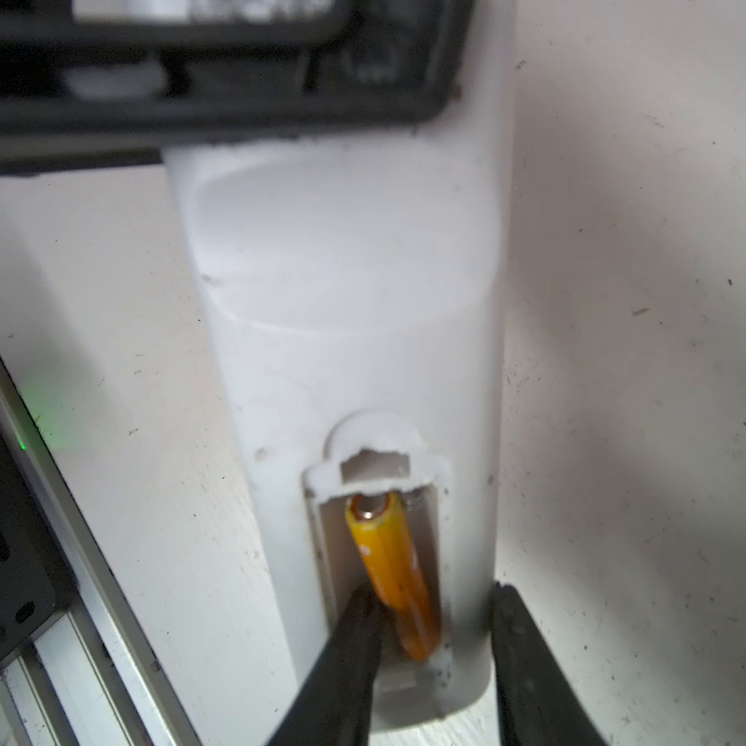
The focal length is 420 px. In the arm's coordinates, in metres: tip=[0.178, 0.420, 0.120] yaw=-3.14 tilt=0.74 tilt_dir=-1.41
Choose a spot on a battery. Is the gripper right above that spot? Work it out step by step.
Battery: at (377, 521)
Going straight down, the gripper lands at: (431, 606)
Error right in the picture: about -0.007 m
Error up in the picture: about 0.018 m
Picture right, in the arm's axes = (cos(yaw), sin(yaw)) = (cos(-3.14), sin(-3.14)) = (-1.000, -0.002)
Picture up, in the arm's axes = (-sin(yaw), cos(yaw)) = (0.002, -1.000)
Move = error right * picture right + error up * picture up = -0.007 * (-1.000, -0.002) + 0.018 * (0.002, -1.000) = (0.007, -0.018) m
Target = tip + move = (0.178, 0.420) + (0.007, -0.018) = (0.185, 0.402) m
Distance to move = sqrt(0.007^2 + (-0.018)^2) = 0.019 m
Lined up (within 0.02 m)? 0.019 < 0.02, so yes
